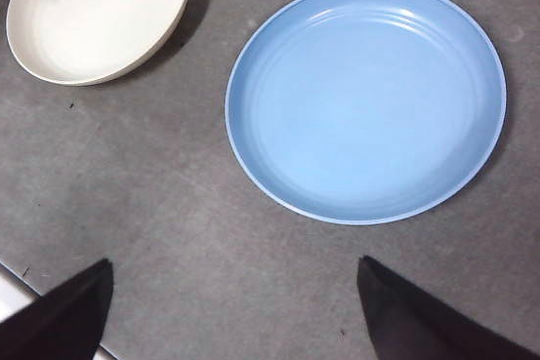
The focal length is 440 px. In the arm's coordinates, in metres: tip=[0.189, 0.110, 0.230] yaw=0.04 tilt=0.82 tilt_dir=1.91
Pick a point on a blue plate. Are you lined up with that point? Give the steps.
Blue plate: pixel (364, 100)
Spot straight below the gripper: (324, 322)
Gap right in the image ≈ 0.044 m
Gap up in the image ≈ 0.164 m
Image right, in the arm's axes = (cos(yaw), sin(yaw)) = (cos(0.04), sin(0.04)) = (0.999, 0.040)
Image up, in the arm's axes = (-sin(yaw), cos(yaw)) = (-0.040, 0.999)
Move = gap right × image right + gap up × image up = 0.044 × (0.999, 0.040) + 0.164 × (-0.040, 0.999) = (0.037, 0.166) m
Target = tip + move = (0.189, 0.110) + (0.037, 0.166) = (0.226, 0.276) m
Length of the move = √(0.037² + 0.166²) = 0.170 m
Lined up (within 0.02 m)? 0.170 ≥ 0.02, so no
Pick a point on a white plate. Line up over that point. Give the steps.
White plate: pixel (102, 7)
Spot straight below the gripper: (324, 322)
Gap right in the image ≈ -0.196 m
Gap up in the image ≈ 0.299 m
Image right, in the arm's axes = (cos(yaw), sin(yaw)) = (cos(0.04), sin(0.04)) = (0.999, 0.040)
Image up, in the arm's axes = (-sin(yaw), cos(yaw)) = (-0.040, 0.999)
Move = gap right × image right + gap up × image up = -0.196 × (0.999, 0.040) + 0.299 × (-0.040, 0.999) = (-0.208, 0.291) m
Target = tip + move = (0.189, 0.110) + (-0.208, 0.291) = (-0.019, 0.401) m
Length of the move = √((-0.208)² + 0.291²) = 0.358 m
Lined up to begin with (within 0.02 m)? 0.358 ≥ 0.02, so no
